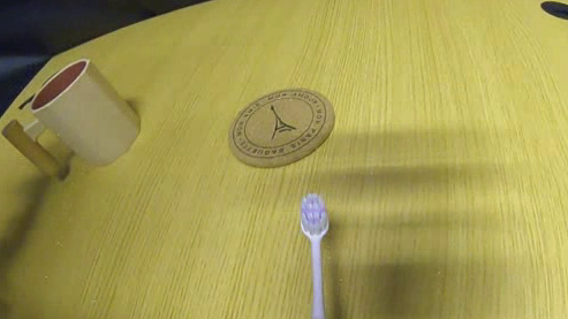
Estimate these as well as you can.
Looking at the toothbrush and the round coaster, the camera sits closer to the toothbrush.
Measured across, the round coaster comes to 0.091m.
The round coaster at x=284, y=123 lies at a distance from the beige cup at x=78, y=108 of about 0.196m.
